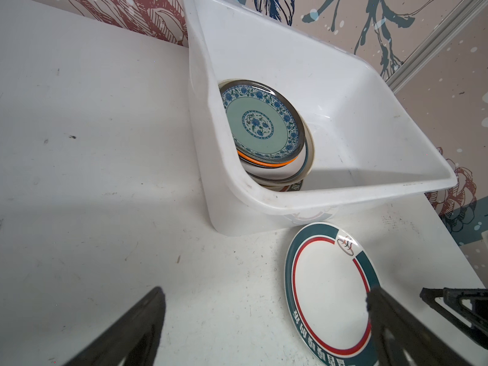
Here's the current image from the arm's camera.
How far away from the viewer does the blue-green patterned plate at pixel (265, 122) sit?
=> 33.7cm
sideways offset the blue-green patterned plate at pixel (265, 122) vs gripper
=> right: 0.5cm
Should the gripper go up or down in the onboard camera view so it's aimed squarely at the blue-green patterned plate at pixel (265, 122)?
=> up
